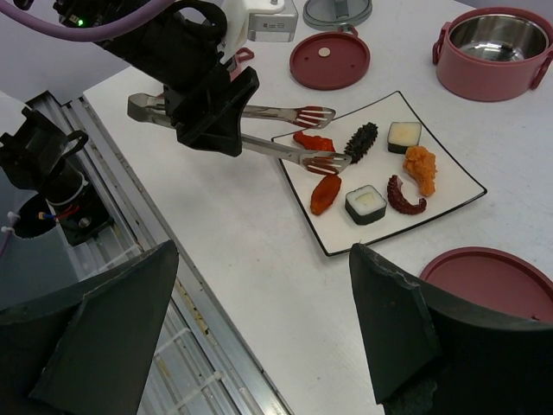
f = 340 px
What's the 3D distance point (455, 239) to point (473, 133)? [centimetres]
18.2 centimetres
camera to point (518, 180) distance pls
[centimetres]
43.7 centimetres
Of point (22, 284) and point (455, 239), which one is farther from the camera?
point (22, 284)
